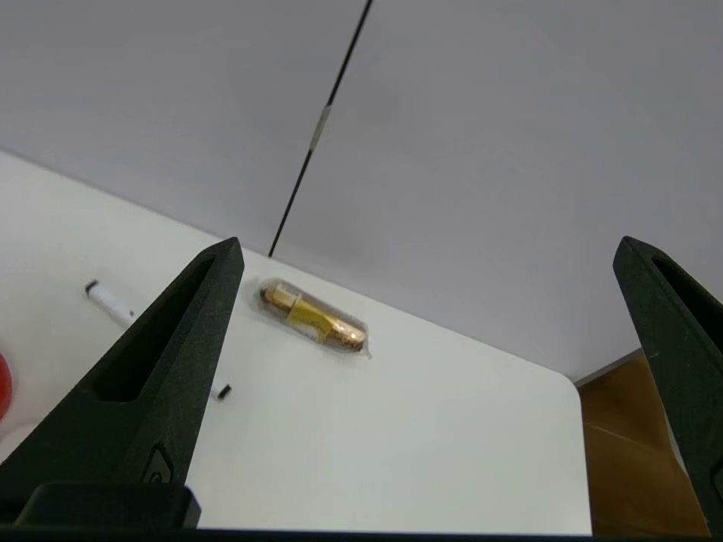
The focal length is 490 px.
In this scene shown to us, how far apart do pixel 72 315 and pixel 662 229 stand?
1.665ft

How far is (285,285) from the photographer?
482mm

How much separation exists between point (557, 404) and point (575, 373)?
48 mm

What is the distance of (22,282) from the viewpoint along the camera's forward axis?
433mm

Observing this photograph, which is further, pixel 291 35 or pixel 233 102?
pixel 233 102

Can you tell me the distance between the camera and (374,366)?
1.683 ft

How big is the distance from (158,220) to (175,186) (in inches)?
2.22

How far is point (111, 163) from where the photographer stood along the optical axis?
0.48 meters

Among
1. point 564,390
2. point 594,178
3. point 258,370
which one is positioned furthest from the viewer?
point 564,390

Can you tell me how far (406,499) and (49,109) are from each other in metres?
0.47

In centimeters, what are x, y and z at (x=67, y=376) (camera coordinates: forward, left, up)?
(40.2, 23.7, -8.5)

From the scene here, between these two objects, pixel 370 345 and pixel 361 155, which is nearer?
pixel 361 155

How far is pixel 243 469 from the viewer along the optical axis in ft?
1.34

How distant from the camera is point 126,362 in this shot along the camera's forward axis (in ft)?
0.27

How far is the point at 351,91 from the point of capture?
0.36 metres

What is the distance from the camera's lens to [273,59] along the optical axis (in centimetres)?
35.5

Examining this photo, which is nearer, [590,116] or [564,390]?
[590,116]

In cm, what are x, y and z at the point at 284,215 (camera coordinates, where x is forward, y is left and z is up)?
(48.2, 7.5, 5.4)

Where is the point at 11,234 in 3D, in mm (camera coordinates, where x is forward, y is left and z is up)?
(454, 316, 33)

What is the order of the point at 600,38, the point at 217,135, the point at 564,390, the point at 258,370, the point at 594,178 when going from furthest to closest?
the point at 564,390 > the point at 258,370 > the point at 217,135 > the point at 594,178 > the point at 600,38

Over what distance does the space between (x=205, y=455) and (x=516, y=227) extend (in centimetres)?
32.7

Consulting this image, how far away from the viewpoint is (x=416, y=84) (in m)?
0.35

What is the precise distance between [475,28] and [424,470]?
1.250ft
